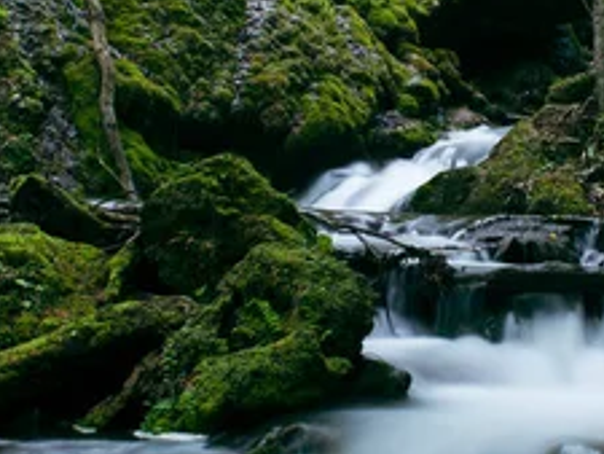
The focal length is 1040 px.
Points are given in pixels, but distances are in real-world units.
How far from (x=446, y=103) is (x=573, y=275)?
1153cm

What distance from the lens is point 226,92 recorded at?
16.1 meters

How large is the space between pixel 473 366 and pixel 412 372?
61 centimetres

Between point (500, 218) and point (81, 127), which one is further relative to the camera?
point (81, 127)

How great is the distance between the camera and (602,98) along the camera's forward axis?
586 inches

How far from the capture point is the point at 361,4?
19.6m

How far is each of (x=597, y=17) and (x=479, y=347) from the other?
330 inches

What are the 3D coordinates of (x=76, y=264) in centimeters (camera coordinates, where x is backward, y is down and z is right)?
(-934, 32, -194)

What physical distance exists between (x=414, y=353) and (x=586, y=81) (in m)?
9.60

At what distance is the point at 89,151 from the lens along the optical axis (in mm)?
14905

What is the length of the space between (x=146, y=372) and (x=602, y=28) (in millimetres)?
10471

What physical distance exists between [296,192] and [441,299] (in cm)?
733

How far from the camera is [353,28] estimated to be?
18.5m

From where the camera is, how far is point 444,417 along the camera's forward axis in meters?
7.56

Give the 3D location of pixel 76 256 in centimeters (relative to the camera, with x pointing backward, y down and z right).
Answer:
(-946, 25, -196)

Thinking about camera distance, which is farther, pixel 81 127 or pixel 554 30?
pixel 554 30

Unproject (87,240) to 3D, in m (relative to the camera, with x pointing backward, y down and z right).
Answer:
(-10.26, 0.12, -2.03)

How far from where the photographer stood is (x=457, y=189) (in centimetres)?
1455

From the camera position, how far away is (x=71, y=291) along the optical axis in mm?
8939

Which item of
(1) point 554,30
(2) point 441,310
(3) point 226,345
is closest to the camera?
(3) point 226,345

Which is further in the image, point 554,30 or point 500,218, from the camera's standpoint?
point 554,30

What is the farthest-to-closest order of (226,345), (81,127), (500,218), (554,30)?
1. (554,30)
2. (81,127)
3. (500,218)
4. (226,345)

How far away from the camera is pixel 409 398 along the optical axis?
26.9 feet
